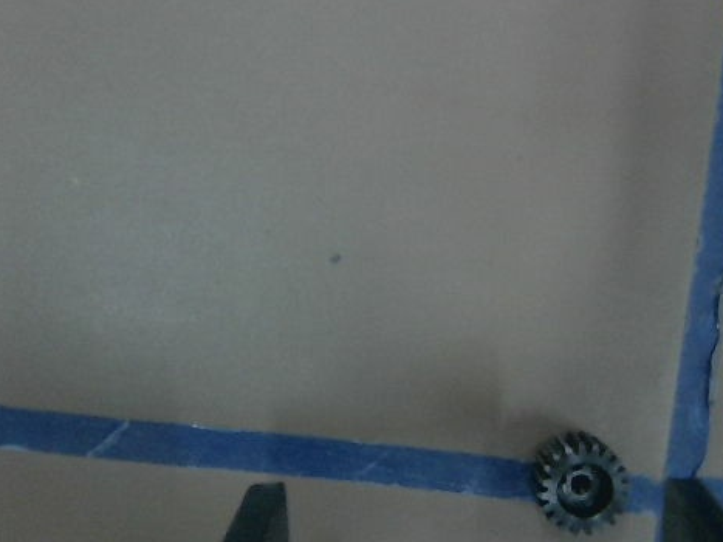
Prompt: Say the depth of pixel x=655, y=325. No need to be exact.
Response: Roughly 17 centimetres.

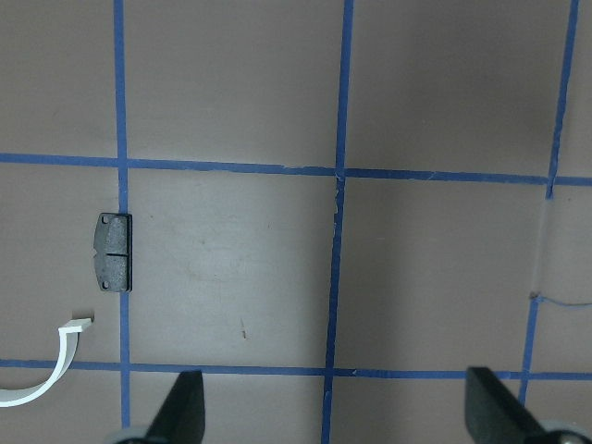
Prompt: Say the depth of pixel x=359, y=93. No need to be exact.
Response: Roughly 47 centimetres.

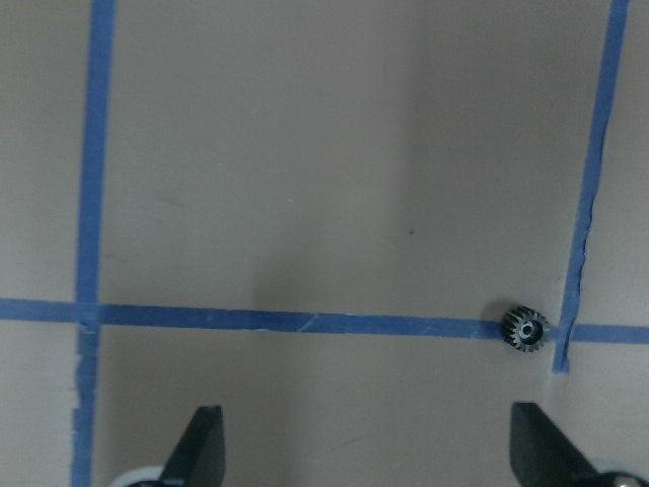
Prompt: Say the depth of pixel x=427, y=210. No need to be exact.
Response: Roughly 22 centimetres.

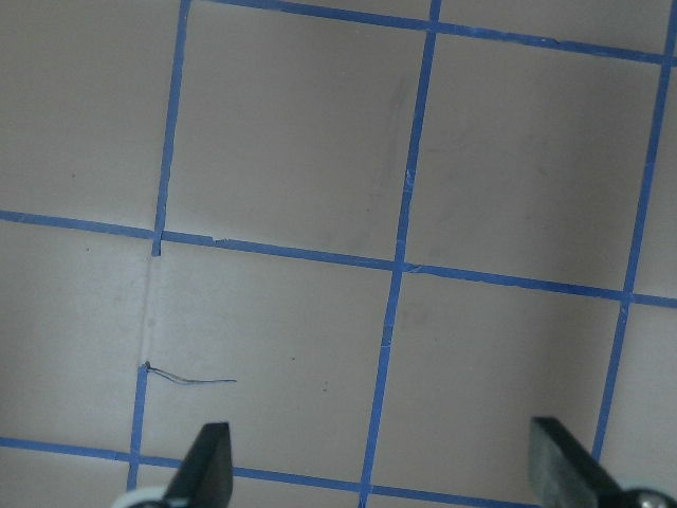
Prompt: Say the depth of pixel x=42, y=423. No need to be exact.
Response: Roughly 52 centimetres.

